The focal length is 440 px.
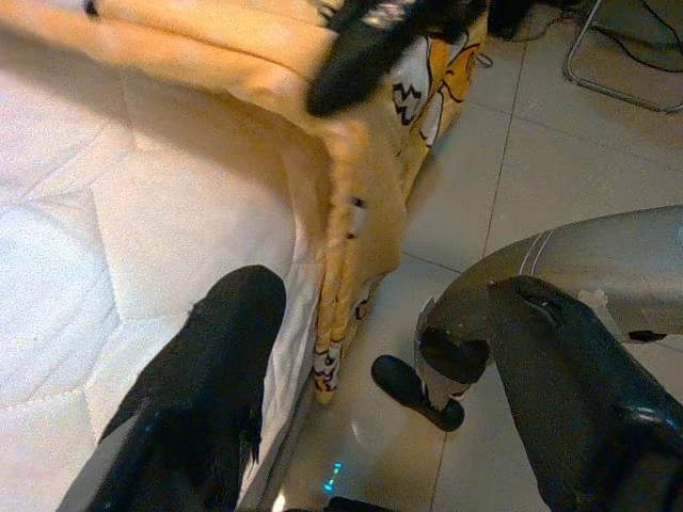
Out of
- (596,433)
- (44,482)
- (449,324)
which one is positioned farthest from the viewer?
(449,324)

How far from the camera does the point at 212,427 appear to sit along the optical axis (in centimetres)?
6.5

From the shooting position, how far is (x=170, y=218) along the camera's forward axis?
0.220 metres

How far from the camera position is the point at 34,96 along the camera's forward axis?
0.237 metres

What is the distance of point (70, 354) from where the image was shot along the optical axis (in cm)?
18.2

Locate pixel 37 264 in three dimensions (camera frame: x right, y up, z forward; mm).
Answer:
(-140, -3, 195)

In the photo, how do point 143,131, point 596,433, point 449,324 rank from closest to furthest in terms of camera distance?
point 596,433
point 143,131
point 449,324

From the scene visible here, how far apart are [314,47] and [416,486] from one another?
71.0 centimetres

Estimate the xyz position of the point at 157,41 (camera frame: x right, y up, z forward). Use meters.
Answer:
(-0.081, 0.094, 0.185)

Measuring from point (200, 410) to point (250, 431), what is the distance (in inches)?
0.78

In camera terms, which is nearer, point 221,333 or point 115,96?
point 221,333

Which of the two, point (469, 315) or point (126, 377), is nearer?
point (126, 377)

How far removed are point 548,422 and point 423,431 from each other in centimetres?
72.3

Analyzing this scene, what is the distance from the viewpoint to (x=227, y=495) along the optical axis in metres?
0.073

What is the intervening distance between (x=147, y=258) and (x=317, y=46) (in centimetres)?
12.6

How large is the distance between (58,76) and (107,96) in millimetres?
31

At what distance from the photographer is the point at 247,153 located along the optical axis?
25.0 cm

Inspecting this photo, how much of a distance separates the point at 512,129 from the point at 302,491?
97.3cm

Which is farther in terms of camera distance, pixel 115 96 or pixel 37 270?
pixel 115 96

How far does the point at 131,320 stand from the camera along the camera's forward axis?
196mm

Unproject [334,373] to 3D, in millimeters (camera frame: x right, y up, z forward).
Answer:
(-12, -131, 485)

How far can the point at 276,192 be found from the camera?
25.5cm

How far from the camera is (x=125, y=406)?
0.207 feet
